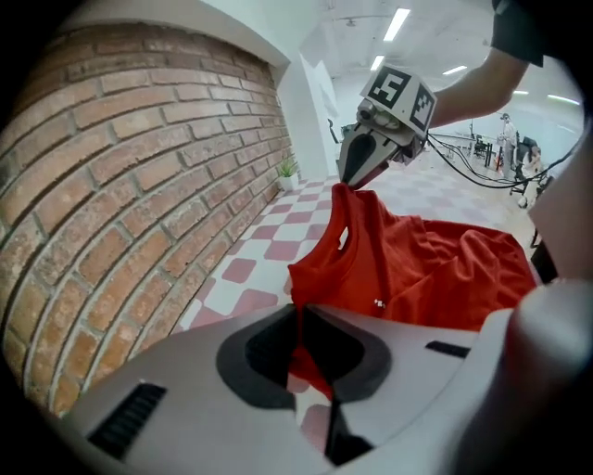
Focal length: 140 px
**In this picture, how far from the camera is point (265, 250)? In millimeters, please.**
345 mm.

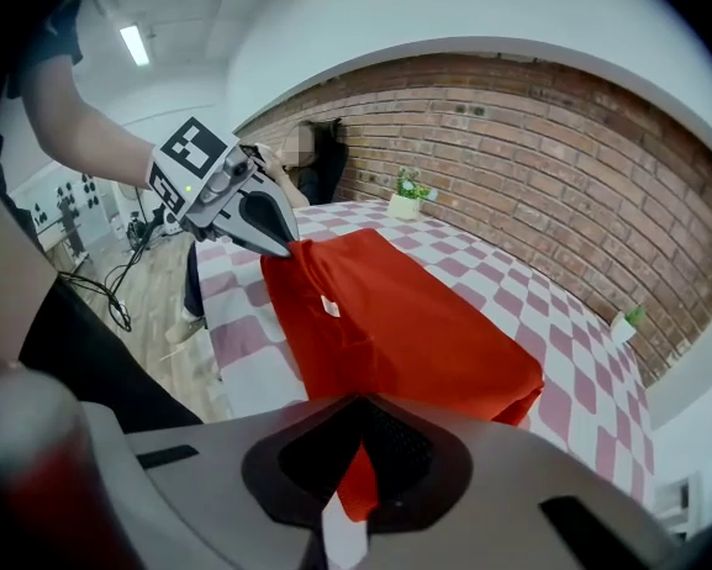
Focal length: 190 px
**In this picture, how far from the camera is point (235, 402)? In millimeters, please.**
143 mm.

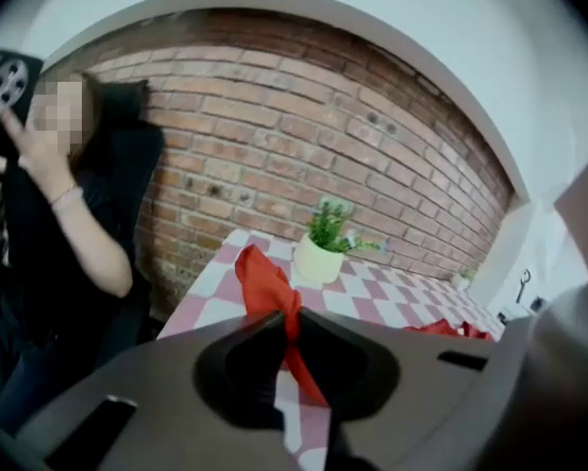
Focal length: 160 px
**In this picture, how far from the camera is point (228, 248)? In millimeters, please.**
363 mm.

